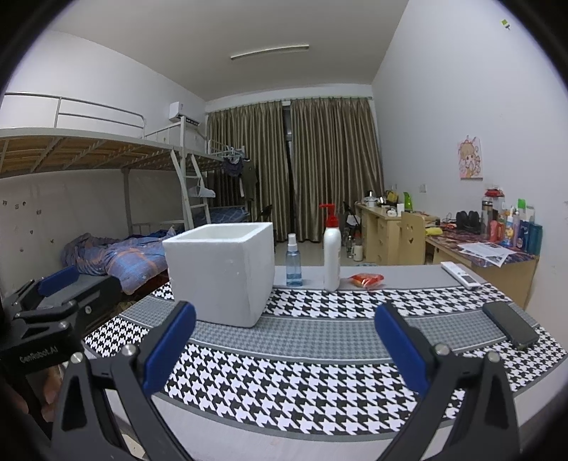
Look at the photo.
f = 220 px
Is the gap between the camera and the spot at (403, 169) smaller than 1 meter?
A: No
B: Yes
A
which is deeper the spot at (276, 165) or the spot at (457, 185)
A: the spot at (276, 165)
B: the spot at (457, 185)
A
camera to the spot at (186, 92) longer than camera to the spot at (430, 95)?
A: No
B: Yes
B
Please tell me whether the spot at (294, 237) or the spot at (320, 178) is farther from the camera.
A: the spot at (294, 237)
B: the spot at (320, 178)
B
Measure the straight-line distance from the spot at (186, 92) to the spot at (320, 178).
A: 6.3 meters
B: 3.1 meters
B
